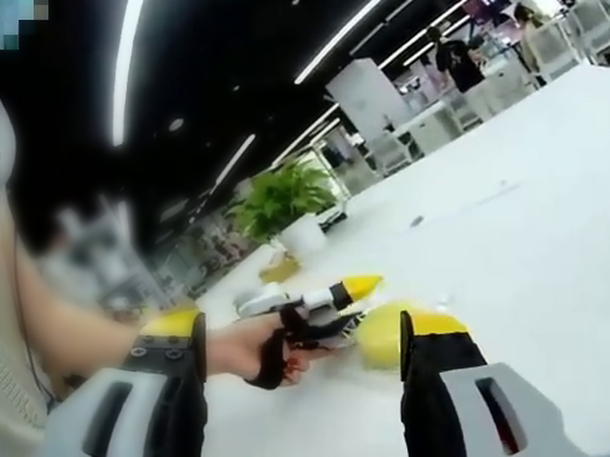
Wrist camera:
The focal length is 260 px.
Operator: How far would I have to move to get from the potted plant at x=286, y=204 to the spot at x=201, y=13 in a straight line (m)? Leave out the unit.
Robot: 2.125
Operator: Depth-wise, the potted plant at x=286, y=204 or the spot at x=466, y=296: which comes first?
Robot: spot at x=466, y=296
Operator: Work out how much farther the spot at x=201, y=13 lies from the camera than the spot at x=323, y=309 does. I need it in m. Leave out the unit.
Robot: 1.299
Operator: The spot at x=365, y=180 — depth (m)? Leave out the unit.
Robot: 4.927
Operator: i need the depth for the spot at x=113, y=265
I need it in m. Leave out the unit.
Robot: 2.062
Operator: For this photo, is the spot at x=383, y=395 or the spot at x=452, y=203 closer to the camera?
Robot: spot at x=383, y=395
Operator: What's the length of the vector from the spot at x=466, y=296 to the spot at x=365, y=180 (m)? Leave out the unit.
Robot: 4.873
